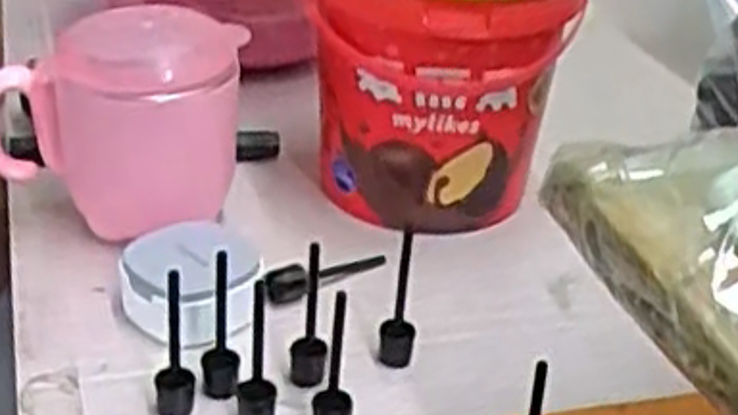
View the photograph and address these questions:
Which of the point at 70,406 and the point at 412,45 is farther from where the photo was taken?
the point at 412,45

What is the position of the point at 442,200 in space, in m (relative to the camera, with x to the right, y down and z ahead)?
(0.036, -0.003, 0.581)

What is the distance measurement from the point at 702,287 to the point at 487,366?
206 millimetres

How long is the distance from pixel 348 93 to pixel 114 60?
0.10 meters

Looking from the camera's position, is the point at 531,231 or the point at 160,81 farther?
the point at 531,231

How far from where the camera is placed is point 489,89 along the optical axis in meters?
0.55

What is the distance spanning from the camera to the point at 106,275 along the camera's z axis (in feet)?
1.78

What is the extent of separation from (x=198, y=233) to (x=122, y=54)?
86mm

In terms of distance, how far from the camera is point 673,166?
369 millimetres

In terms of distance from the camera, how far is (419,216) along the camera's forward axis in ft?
1.92

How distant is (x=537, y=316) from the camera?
54.4cm

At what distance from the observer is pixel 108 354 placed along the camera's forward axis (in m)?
0.50

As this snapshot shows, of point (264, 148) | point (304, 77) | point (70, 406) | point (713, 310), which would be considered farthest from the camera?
point (304, 77)

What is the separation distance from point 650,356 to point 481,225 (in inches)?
4.51

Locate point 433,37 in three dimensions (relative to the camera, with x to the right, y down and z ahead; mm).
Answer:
(28, -74, 523)

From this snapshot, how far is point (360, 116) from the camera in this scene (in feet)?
1.85

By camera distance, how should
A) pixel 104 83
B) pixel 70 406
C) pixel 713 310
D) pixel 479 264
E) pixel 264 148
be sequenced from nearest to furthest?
pixel 713 310
pixel 70 406
pixel 104 83
pixel 479 264
pixel 264 148

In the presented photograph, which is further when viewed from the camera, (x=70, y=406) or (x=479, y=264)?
(x=479, y=264)

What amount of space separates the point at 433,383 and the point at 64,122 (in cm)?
20.2

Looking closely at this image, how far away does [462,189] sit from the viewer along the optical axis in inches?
22.83

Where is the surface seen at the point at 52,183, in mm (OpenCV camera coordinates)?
(-148, -11, 579)

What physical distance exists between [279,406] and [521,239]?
0.18m

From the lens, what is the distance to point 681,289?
31.9 cm
